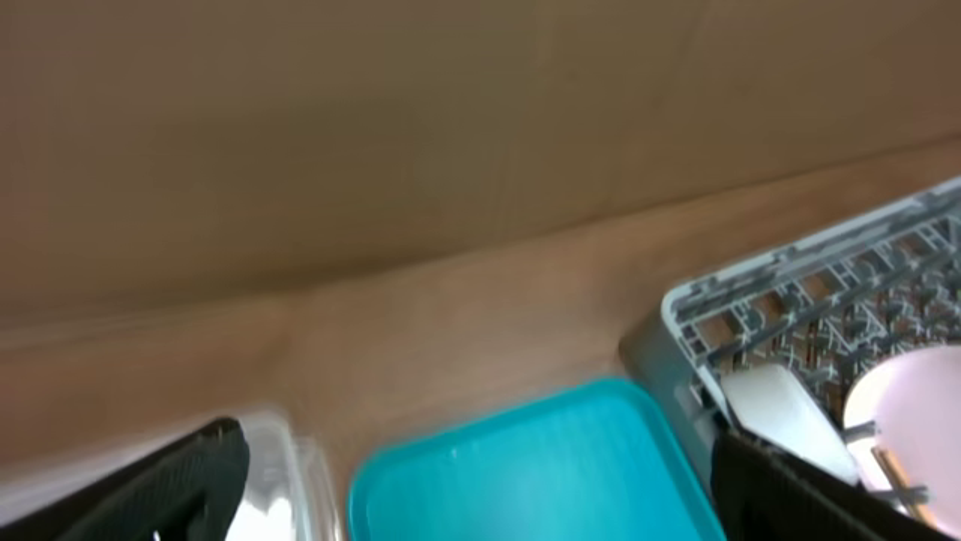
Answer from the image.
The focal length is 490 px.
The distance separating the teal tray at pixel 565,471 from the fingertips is 39.3cm.
